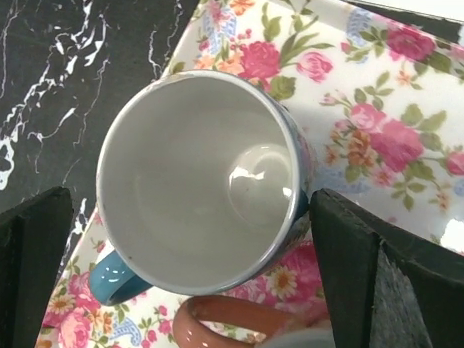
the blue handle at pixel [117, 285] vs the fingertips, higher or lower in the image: lower
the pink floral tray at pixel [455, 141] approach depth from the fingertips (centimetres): 5.4
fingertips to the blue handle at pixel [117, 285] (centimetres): 6.2
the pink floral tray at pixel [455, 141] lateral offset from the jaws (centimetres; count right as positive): 12.9
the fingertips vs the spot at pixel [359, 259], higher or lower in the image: higher
